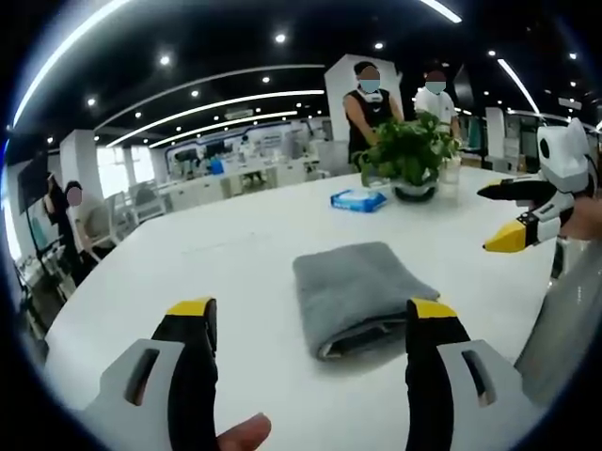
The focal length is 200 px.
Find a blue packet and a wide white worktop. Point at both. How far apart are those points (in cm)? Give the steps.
Blue packet: at (357, 199), depth ≈ 62.2 cm
Wide white worktop: at (235, 244), depth ≈ 50.2 cm
Offset in the image plane ≈ 37.3 cm
Depth offset = 62.2 − 50.2 = 12.0 cm
Straight-line distance = √(offset in the image plane² + depth offset²) = √(37.3² + 12.0²) = 39.2 cm
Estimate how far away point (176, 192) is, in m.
2.281
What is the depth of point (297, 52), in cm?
270.2
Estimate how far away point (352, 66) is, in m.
2.762
